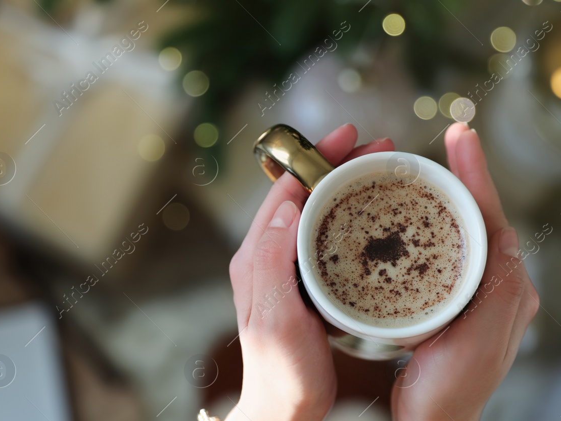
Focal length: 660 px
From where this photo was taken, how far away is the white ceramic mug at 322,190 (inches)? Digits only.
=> 11
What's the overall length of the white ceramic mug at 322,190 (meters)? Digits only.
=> 0.11
